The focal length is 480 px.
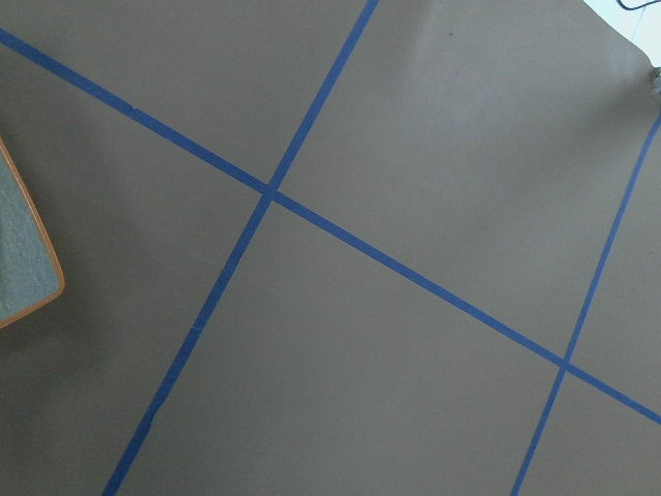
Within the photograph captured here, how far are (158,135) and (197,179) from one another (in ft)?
0.157

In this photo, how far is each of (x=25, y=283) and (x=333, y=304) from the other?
0.831 feet

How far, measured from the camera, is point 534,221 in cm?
55.0

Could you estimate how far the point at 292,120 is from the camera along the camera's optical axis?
0.450 m

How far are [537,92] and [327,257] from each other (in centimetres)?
32.0

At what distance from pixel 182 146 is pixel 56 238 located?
125 mm

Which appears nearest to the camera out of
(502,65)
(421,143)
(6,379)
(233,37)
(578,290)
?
(6,379)

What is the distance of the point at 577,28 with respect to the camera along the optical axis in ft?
1.882

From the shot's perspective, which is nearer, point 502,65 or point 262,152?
point 262,152

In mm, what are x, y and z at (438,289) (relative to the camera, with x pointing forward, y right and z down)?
(505, 114, 42)

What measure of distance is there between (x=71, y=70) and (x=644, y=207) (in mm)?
659

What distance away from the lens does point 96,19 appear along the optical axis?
39.1cm

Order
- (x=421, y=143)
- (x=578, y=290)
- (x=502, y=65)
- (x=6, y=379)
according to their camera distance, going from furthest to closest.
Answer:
(x=578, y=290) > (x=502, y=65) > (x=421, y=143) > (x=6, y=379)

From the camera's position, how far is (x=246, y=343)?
1.422 ft

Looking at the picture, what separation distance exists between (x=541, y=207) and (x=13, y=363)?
1.772ft

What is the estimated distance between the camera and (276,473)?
443mm

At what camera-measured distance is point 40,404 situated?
375mm

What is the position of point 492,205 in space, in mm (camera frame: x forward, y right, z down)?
(529, 178, -50)

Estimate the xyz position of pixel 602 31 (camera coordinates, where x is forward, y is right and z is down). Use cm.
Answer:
(58.8, 33.5, -26.9)

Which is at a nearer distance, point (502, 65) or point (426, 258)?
point (426, 258)

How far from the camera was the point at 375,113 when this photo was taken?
0.480m

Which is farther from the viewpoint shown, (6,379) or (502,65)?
(502,65)

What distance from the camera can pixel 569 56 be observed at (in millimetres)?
569
